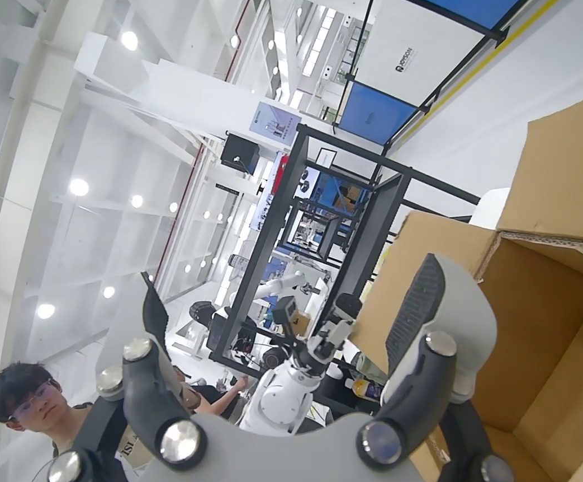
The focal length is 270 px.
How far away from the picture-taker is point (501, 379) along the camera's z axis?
12.29 inches

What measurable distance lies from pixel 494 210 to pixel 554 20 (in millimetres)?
1897

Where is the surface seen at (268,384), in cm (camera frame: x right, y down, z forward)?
(-4.6, 28.0, 51.4)

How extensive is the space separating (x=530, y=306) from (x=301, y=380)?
0.367m

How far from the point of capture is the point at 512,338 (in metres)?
0.305

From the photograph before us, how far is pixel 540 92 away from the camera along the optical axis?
1.363 metres

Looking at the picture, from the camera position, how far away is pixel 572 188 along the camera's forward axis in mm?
204

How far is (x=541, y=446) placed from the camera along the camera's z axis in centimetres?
28.1

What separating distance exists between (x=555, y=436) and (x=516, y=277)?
184 millimetres

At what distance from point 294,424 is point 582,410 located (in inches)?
16.66

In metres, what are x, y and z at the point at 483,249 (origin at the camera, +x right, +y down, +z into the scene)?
(0.219, 0.013, 0.300)

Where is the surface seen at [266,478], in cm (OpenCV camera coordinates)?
(-0.5, 4.9, 5.4)

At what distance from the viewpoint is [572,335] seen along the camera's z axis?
0.297 meters

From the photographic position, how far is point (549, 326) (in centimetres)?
29.9

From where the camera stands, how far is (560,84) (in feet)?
4.059

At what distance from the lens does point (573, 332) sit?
0.972 ft
